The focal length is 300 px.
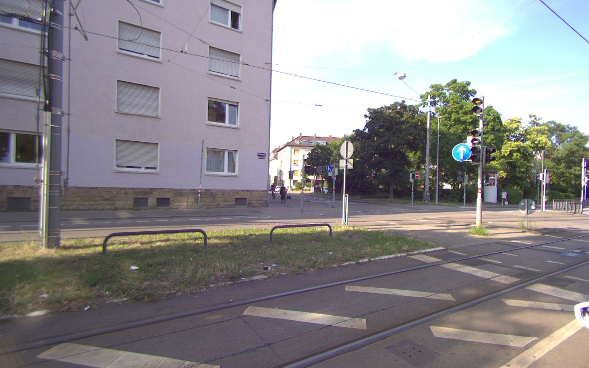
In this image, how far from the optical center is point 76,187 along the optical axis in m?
14.4

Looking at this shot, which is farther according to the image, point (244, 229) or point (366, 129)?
point (366, 129)

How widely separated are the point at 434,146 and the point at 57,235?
3370cm

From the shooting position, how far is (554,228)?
11.7 m

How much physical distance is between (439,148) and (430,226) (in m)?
25.6

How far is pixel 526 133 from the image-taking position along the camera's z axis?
40921 mm

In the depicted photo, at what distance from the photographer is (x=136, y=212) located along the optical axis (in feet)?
45.6

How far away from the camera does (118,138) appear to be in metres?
15.4

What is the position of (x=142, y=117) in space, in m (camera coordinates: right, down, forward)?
(-8.10, -3.44, 15.83)

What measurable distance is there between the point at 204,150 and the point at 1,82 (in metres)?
9.02

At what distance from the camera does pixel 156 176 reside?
16.3 m

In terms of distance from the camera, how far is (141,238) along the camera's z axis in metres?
7.38

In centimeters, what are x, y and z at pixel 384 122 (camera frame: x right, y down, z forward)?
(999, -693, 3440)

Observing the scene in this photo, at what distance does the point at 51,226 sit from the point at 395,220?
11966 mm

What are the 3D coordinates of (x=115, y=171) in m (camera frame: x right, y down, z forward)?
(-9.15, -0.73, 15.25)

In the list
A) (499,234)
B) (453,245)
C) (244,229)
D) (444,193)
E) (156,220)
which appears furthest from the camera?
(444,193)

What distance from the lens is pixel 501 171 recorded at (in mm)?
42836

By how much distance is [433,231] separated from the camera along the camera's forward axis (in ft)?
32.4

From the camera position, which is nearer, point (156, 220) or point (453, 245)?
point (453, 245)

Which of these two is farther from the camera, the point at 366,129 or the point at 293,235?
the point at 366,129

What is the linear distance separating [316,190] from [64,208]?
162ft

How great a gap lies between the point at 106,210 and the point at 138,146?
3.59 m

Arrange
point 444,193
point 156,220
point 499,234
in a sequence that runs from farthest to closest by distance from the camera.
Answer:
point 444,193 > point 156,220 > point 499,234
